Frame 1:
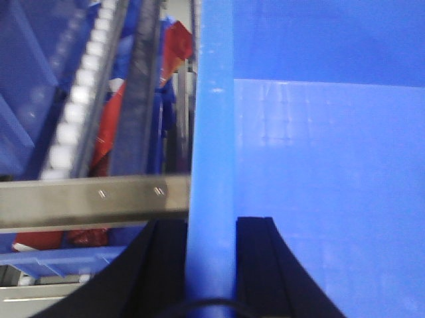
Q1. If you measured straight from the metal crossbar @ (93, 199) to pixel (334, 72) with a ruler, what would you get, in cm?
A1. distance from the metal crossbar @ (93, 199) to pixel (334, 72) is roughly 27.7 centimetres

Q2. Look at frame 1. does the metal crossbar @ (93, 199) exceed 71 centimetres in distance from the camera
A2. no

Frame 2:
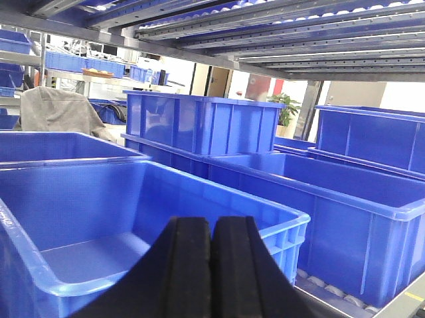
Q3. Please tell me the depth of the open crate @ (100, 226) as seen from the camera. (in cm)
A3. The camera's distance to the open crate @ (100, 226) comes out to 64.7 centimetres.

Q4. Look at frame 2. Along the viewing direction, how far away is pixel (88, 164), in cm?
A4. Along the camera's viewing axis, pixel (88, 164) is 62.5 centimetres out.

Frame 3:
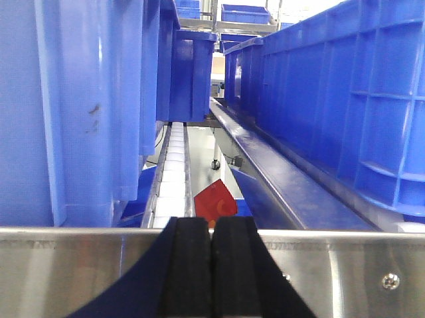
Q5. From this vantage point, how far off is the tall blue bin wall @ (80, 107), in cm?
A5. The tall blue bin wall @ (80, 107) has a depth from the camera of 18.4 centimetres.

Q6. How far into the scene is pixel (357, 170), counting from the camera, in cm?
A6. The camera depth at pixel (357, 170) is 28.1 centimetres.

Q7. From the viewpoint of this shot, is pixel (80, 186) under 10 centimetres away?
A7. no

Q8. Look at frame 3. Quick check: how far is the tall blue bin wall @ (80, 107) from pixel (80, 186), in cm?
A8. Between the tall blue bin wall @ (80, 107) and pixel (80, 186), the distance is 4.8 centimetres.

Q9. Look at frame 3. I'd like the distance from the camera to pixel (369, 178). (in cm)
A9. Pixel (369, 178) is at a depth of 26.7 centimetres.

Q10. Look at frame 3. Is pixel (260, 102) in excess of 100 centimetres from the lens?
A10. no

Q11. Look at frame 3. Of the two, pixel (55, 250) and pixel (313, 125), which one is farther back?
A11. Of the two, pixel (55, 250) and pixel (313, 125), the farther is pixel (313, 125).

